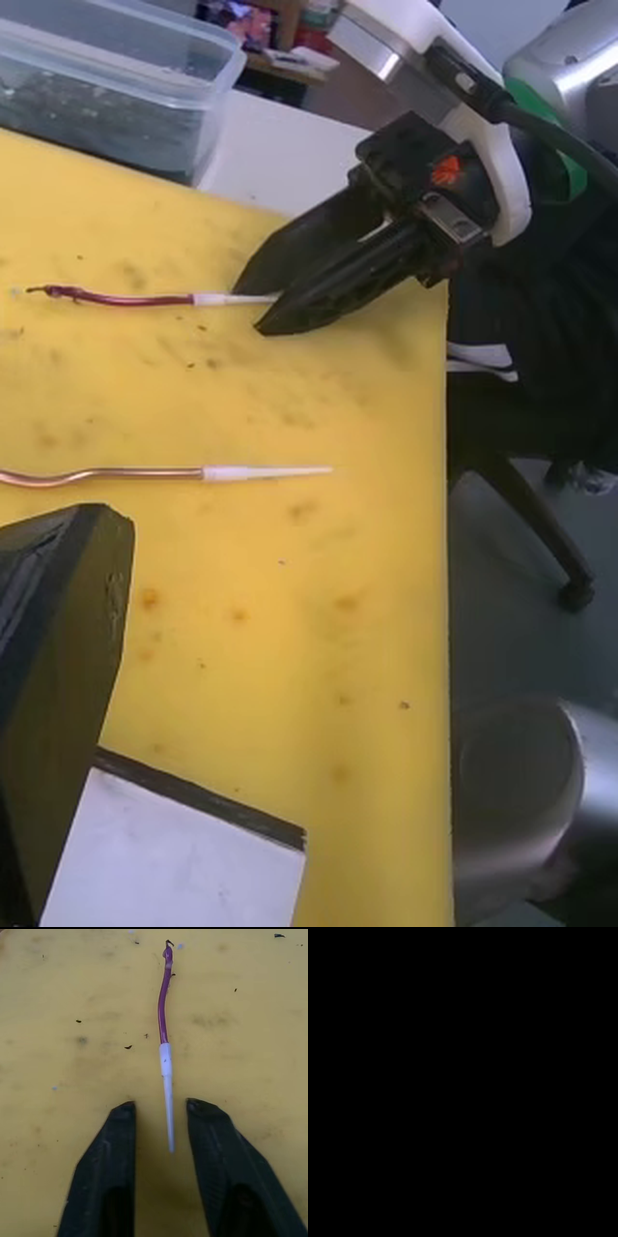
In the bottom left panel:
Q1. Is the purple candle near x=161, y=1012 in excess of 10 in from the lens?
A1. No

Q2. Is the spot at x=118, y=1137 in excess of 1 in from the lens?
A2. Yes

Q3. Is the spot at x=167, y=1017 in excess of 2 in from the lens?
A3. Yes

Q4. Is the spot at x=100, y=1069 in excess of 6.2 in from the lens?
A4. No

